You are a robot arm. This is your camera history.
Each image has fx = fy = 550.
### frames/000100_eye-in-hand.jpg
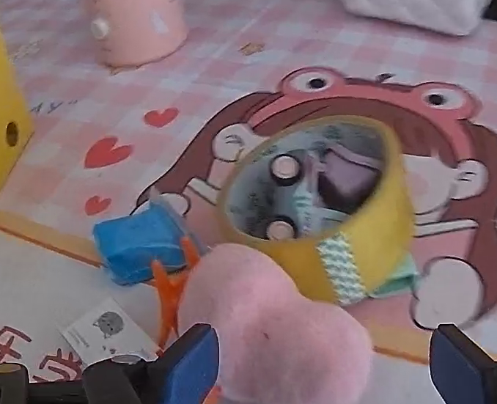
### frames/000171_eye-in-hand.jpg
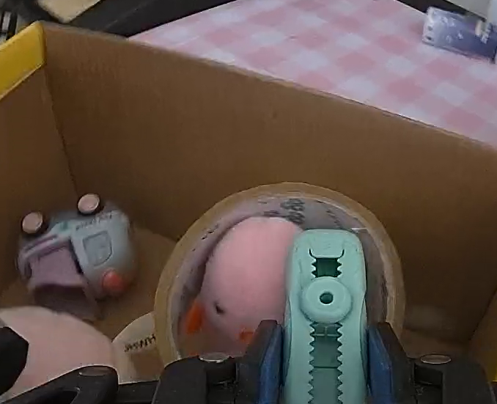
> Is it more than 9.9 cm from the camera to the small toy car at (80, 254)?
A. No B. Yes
B
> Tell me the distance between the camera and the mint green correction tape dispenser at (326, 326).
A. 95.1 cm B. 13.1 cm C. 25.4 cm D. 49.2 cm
B
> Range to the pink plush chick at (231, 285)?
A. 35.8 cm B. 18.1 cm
B
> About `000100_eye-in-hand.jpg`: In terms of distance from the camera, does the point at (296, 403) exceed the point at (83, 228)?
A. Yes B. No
B
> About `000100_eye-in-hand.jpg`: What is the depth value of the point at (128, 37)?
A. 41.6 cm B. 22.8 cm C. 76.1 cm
A
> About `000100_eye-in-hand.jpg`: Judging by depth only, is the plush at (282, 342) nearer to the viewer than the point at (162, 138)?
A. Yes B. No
A
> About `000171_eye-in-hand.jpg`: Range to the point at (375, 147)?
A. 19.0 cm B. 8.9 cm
A
